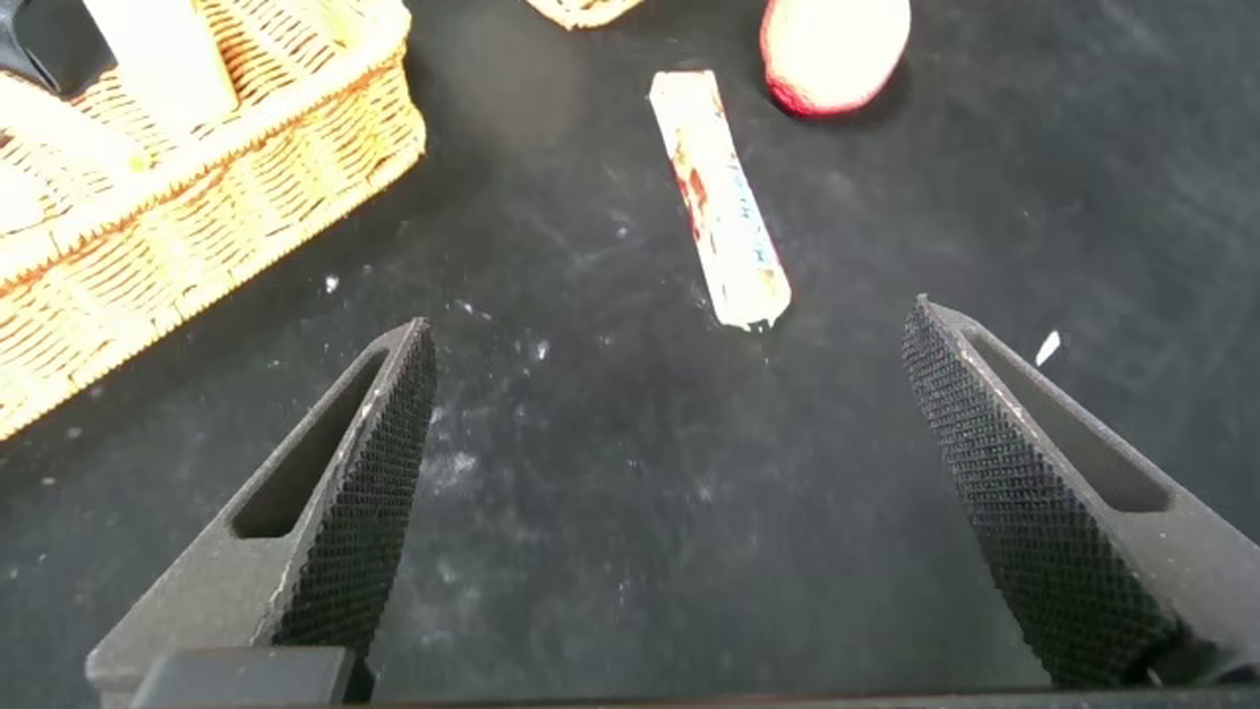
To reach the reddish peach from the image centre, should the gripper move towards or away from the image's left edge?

Away from.

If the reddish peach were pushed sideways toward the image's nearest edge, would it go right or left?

Right.

